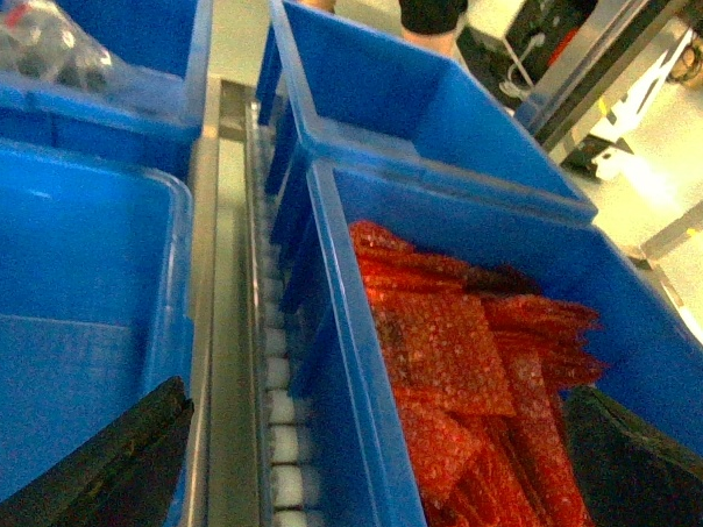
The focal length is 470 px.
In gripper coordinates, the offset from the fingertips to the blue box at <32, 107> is 23 cm to the left, 2 cm up and 27 cm forward.
